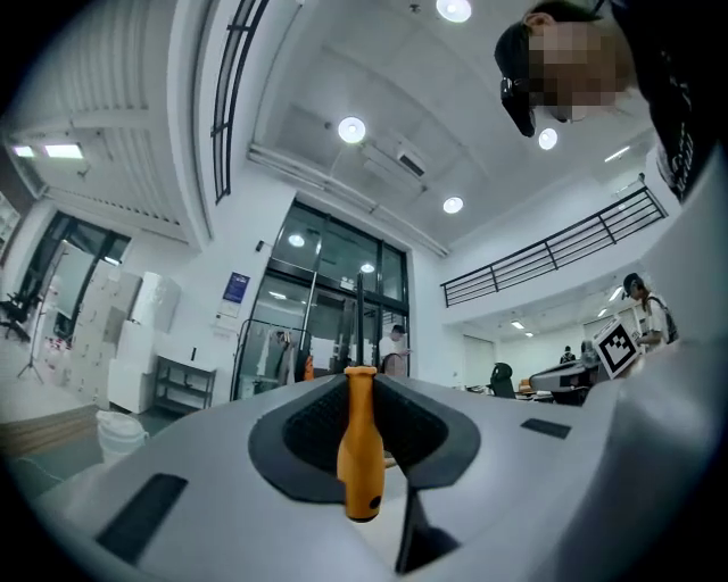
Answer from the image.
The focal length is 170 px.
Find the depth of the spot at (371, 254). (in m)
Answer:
The depth is 4.460 m.
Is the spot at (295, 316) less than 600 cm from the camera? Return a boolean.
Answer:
true
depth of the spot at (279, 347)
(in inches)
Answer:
The camera is 90.4 in from the spot at (279, 347).
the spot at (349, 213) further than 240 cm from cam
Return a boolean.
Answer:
true
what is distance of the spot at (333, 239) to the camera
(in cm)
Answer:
391.6 cm, roughly.
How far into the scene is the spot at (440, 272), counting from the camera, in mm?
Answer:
5249 mm or so.
